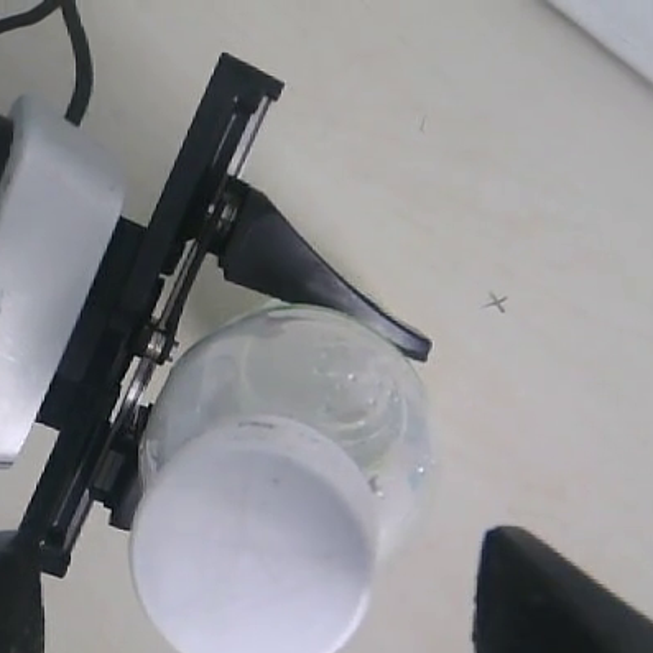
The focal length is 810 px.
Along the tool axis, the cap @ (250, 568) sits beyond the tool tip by 0.007 meters.
